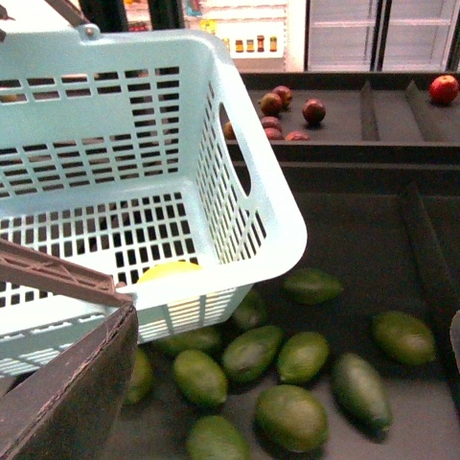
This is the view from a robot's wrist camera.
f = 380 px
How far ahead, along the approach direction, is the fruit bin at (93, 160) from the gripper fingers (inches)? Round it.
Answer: 14 in
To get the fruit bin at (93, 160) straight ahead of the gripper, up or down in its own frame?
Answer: down
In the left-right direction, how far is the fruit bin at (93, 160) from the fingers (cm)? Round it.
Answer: left 21 cm
